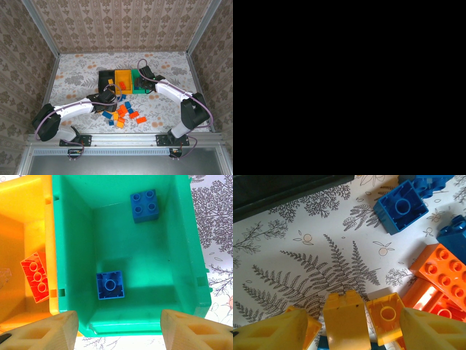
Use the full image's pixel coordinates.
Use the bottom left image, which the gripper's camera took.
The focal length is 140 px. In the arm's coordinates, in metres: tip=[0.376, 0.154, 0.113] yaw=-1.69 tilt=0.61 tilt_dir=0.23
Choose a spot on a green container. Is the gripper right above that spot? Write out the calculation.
Green container: pixel (72, 248)
Where the gripper would land: (135, 298)
Offset right in the image ~ -0.051 m
Offset up in the image ~ 0.056 m
Image right, in the arm's axes = (cos(yaw), sin(yaw)) = (cos(-1.69), sin(-1.69)) = (-0.119, -0.993)
Image up, in the arm's axes = (-sin(yaw), cos(yaw)) = (0.993, -0.119)
Move = offset right * image right + offset up * image up = -0.051 * (-0.119, -0.993) + 0.056 * (0.993, -0.119) = (0.062, 0.044) m
Goal = tip + move = (0.376, 0.154) + (0.062, 0.044) = (0.438, 0.198) m
Length of the move = sqrt(0.062**2 + 0.044**2) = 0.076 m
Lined up (within 0.02 m)? 0.076 >= 0.02, so no
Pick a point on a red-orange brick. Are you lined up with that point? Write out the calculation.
Red-orange brick: pixel (36, 277)
Where the gripper would land: (135, 298)
Offset right in the image ~ -0.133 m
Offset up in the image ~ 0.030 m
Image right, in the arm's axes = (cos(yaw), sin(yaw)) = (cos(-1.69), sin(-1.69)) = (-0.119, -0.993)
Image up, in the arm's axes = (-sin(yaw), cos(yaw)) = (0.993, -0.119)
Move = offset right * image right + offset up * image up = -0.133 * (-0.119, -0.993) + 0.030 * (0.993, -0.119) = (0.046, 0.128) m
Goal = tip + move = (0.376, 0.154) + (0.046, 0.128) = (0.422, 0.282) m
Length of the move = sqrt(0.046**2 + 0.128**2) = 0.136 m
Lined up (within 0.02 m)? 0.136 >= 0.02, so no
